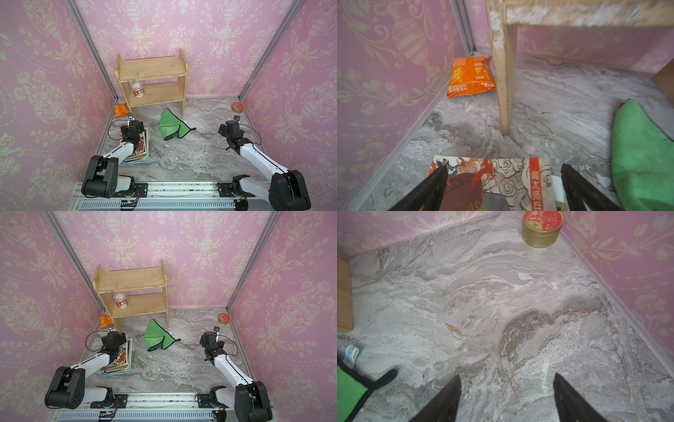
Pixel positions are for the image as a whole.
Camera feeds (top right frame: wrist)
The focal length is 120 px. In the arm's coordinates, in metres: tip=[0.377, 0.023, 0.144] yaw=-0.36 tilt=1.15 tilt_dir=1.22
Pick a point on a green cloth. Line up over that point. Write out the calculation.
Green cloth: at (643, 155)
Where the gripper would land: (505, 183)
Error right in the image ≈ 0.246 m
Error up in the image ≈ 0.044 m
Image right, in the arm's axes = (cos(yaw), sin(yaw)) = (cos(-0.36), sin(-0.36)) = (0.936, -0.352)
Image up, in the arm's axes = (-sin(yaw), cos(yaw)) = (0.352, 0.936)
Move = error right * image right + error up * image up = 0.246 * (0.936, -0.352) + 0.044 * (0.352, 0.936) = (0.246, -0.045) m
Target = tip + move = (0.377, 0.023) + (0.246, -0.045) = (0.623, -0.022) m
Distance to move = sqrt(0.246^2 + (-0.045)^2) = 0.250 m
Already lined up (within 0.02 m)? 0.250 >= 0.02, so no
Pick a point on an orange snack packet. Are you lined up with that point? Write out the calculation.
Orange snack packet: at (470, 76)
Where the gripper would land: (505, 183)
Error right in the image ≈ -0.089 m
Error up in the image ≈ 0.223 m
Image right, in the arm's axes = (cos(yaw), sin(yaw)) = (cos(-0.36), sin(-0.36)) = (0.936, -0.352)
Image up, in the arm's axes = (-sin(yaw), cos(yaw)) = (0.352, 0.936)
Move = error right * image right + error up * image up = -0.089 * (0.936, -0.352) + 0.223 * (0.352, 0.936) = (-0.005, 0.240) m
Target = tip + move = (0.377, 0.023) + (-0.005, 0.240) = (0.372, 0.263) m
Distance to move = sqrt((-0.005)^2 + 0.240^2) = 0.240 m
Lined up (within 0.02 m)? 0.240 >= 0.02, so no
